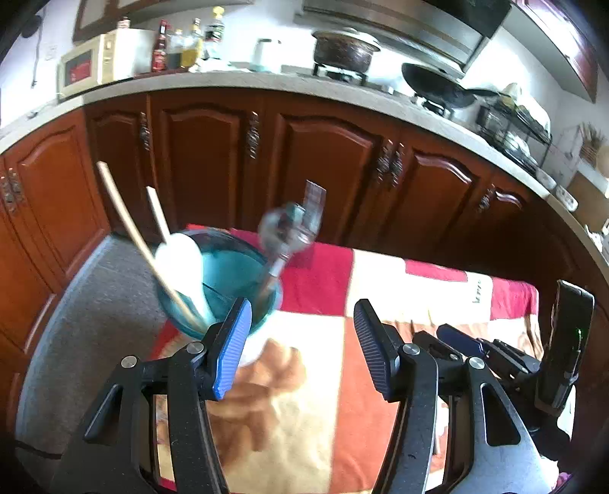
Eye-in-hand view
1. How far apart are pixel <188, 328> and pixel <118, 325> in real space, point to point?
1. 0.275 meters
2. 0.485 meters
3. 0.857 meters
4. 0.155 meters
3
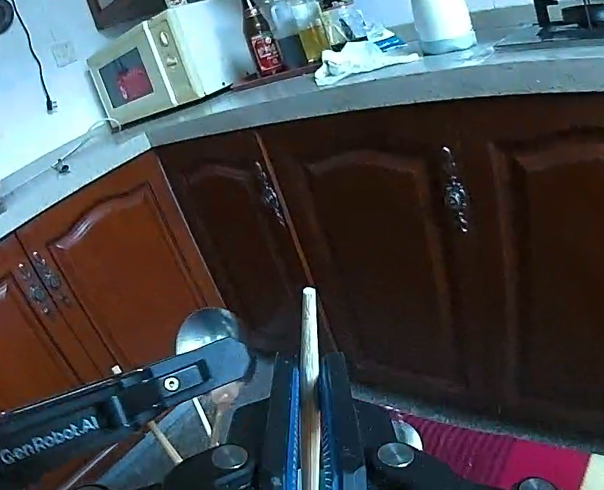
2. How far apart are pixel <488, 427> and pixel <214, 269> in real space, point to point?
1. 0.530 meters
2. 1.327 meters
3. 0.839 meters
3
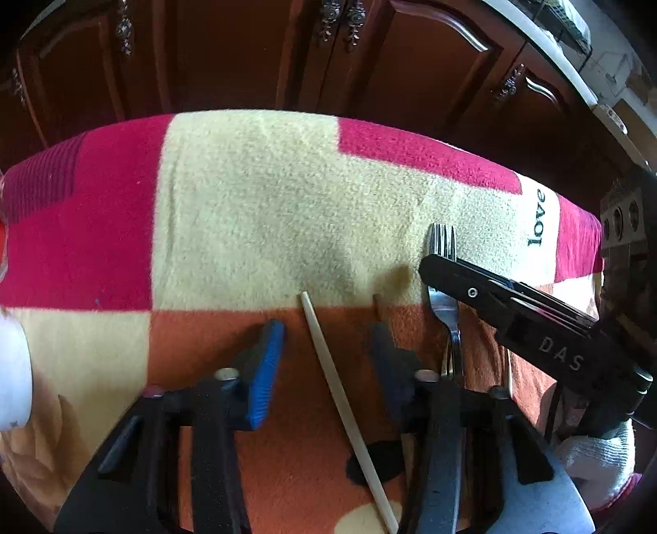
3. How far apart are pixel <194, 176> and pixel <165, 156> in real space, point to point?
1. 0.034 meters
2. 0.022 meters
2
